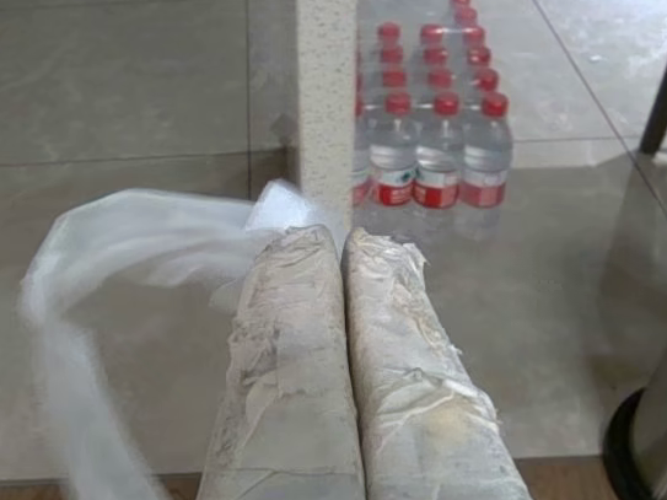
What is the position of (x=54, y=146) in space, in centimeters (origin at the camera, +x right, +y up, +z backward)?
(-47.4, 17.3, -132.2)

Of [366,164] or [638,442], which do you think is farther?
[366,164]

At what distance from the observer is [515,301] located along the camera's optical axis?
106.0cm

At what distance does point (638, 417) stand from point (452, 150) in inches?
15.86

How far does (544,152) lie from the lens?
1.325 meters

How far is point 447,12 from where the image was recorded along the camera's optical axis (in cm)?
123.1

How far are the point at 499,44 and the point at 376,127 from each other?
26.81 inches

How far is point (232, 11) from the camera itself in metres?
1.716

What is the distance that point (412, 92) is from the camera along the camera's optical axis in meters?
1.073

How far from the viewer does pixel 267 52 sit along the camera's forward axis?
62.21 inches

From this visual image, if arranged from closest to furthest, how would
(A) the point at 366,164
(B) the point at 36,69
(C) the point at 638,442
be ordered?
(C) the point at 638,442
(A) the point at 366,164
(B) the point at 36,69

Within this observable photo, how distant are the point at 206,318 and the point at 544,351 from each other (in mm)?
424

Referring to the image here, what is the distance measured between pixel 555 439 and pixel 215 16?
3.852 ft

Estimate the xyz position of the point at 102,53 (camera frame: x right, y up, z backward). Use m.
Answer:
(-0.462, 0.387, -1.570)

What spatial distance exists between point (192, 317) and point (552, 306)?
0.466 meters

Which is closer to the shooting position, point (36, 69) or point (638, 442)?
point (638, 442)

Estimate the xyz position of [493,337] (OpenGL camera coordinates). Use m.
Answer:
(0.195, -0.111, -1.008)

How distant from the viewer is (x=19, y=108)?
4.634 feet

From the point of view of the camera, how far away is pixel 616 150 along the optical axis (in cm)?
133.4

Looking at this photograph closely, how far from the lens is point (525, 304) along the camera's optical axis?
3.465 ft

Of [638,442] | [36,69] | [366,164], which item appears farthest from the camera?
[36,69]

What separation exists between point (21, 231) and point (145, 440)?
0.446 m
